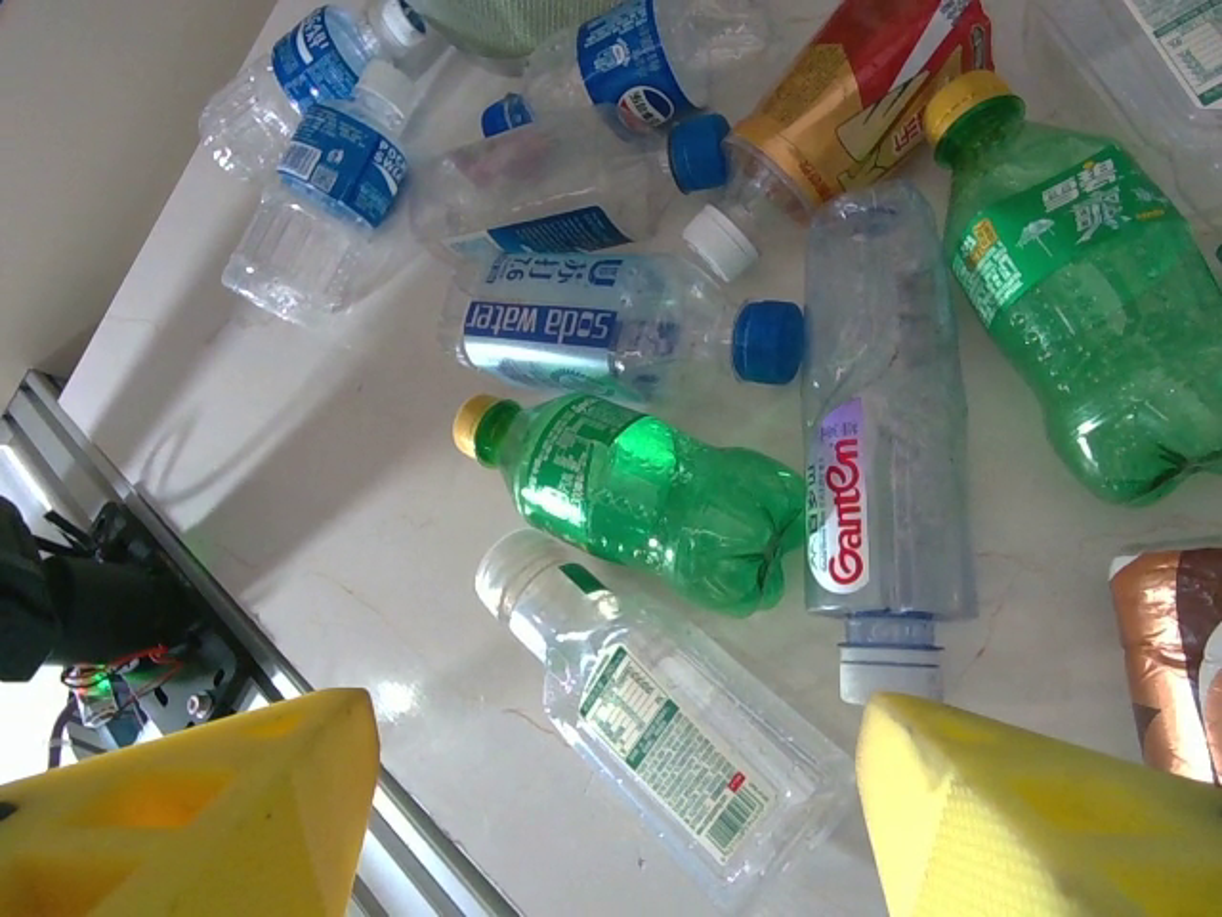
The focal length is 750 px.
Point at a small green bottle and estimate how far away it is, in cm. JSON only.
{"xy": [640, 488], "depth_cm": 27.7}
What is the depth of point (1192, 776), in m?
0.19
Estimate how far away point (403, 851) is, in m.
0.35
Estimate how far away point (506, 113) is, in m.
0.39
